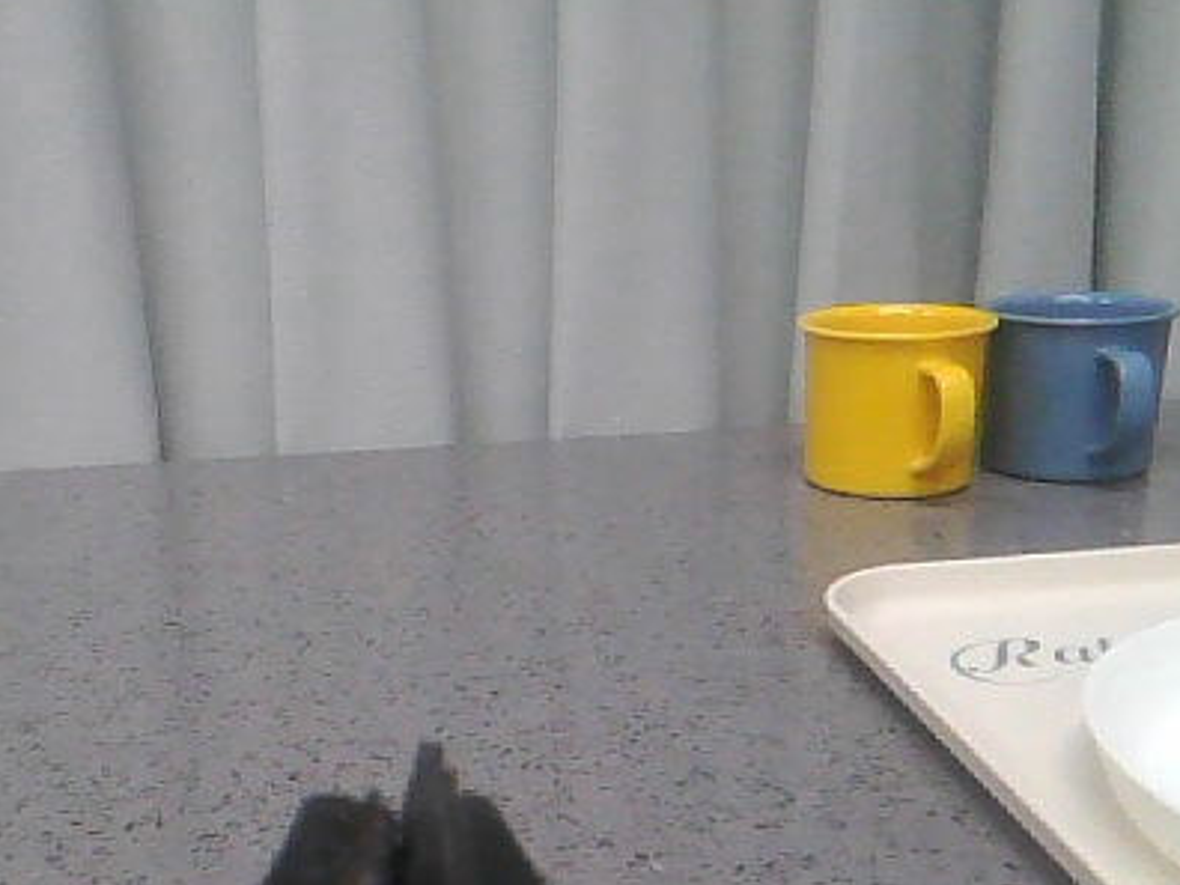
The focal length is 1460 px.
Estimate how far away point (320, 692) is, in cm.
43.4
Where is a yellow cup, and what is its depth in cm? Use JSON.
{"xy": [895, 370], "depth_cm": 57.1}
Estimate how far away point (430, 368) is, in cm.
70.8
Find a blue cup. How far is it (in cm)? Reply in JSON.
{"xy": [1074, 370], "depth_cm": 58.4}
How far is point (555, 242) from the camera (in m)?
0.69
